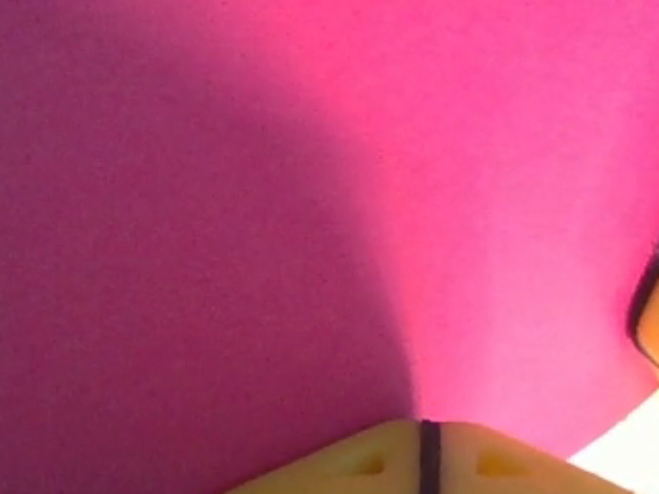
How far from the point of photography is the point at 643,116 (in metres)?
0.115

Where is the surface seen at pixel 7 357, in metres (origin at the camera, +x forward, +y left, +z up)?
(0.059, 0.022, -0.008)

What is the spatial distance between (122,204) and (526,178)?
0.054 meters

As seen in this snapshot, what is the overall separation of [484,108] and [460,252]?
0.017 m

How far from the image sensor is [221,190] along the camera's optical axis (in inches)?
2.64

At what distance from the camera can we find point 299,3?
6.6 cm

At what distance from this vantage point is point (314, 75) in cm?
7.0

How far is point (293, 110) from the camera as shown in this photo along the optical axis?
0.228 feet

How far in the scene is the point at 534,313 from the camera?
0.356 feet

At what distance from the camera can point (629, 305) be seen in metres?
0.130

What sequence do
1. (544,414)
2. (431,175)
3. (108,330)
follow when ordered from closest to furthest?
(108,330), (431,175), (544,414)

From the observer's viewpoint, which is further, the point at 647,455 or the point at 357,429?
the point at 647,455

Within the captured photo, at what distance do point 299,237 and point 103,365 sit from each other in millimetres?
20

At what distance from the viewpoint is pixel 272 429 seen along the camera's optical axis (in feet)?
0.262

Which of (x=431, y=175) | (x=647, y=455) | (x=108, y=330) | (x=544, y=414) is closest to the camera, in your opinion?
(x=108, y=330)

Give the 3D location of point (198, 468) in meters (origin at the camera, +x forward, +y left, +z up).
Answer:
(0.075, 0.011, -0.019)

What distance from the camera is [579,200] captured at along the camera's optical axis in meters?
0.109

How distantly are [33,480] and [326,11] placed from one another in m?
0.044

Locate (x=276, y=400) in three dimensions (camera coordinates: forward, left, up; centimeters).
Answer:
(7.9, 0.5, -1.4)
